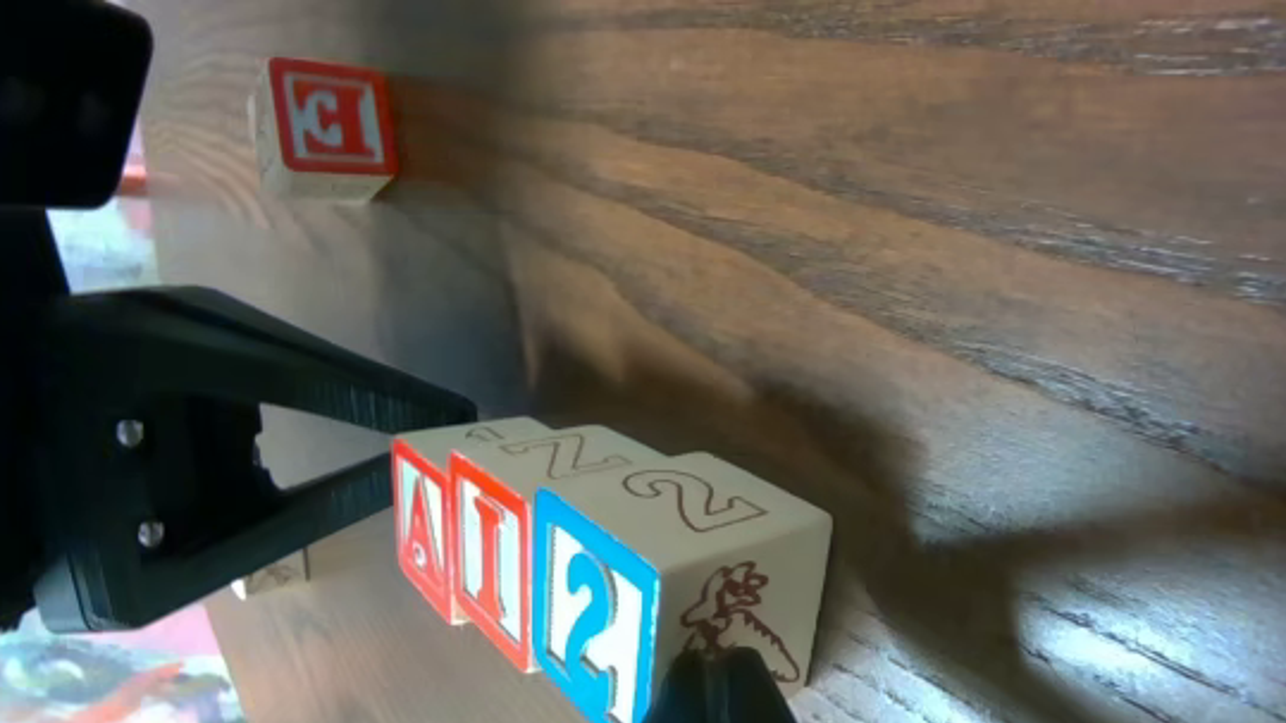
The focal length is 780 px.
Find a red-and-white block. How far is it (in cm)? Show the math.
Position in the image: (318, 106)
Endpoints: (318, 196), (328, 63)
Span in the image = √((328 - 318)² + (196 - 63)²) = 133 px
Real span ≈ 3.5 cm
Depth = focal length × real span / span in the image = 780 × 3.5 / 133 = 20.5 cm
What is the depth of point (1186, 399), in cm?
7.1
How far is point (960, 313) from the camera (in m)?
0.087
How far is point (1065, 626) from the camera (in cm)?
8.2
